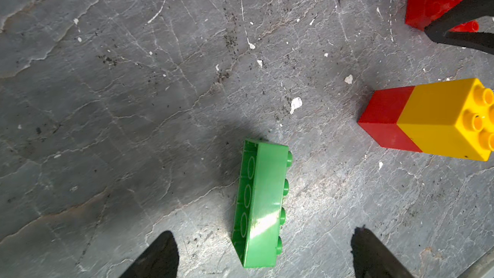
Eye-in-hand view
**Which way, and how far, should the hand shift sideways to be centered on the long green lego brick? Reply in plain English.**
Roughly 3 millimeters to the left for the long green lego brick.

**How much more forward travel do the fingers need to be level with the long green lego brick? Reply in plain English.**
About 37 millimeters, forward only.

